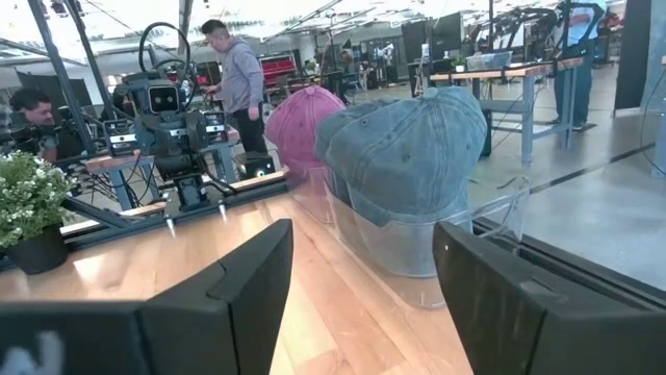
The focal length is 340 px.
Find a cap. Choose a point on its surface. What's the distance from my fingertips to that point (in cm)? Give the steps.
Where the fingertips would meet: pixel (364, 244), depth ≈ 10.9 cm
Cap: pixel (403, 152), depth ≈ 35.2 cm
Forward = object depth − fingertip depth = 35.2 − 10.9 = 24.3 cm
Right of the fingertips ≈ 6.4 cm
Down from the fingertips ≈ -5.5 cm
Straight-line distance = √(forward² + right² + down²) = √(24.3² + 6.4² + (-5.5)²) = 25.7 cm
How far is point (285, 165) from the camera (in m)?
0.723
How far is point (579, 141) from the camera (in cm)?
344.7
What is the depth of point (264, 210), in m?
0.689
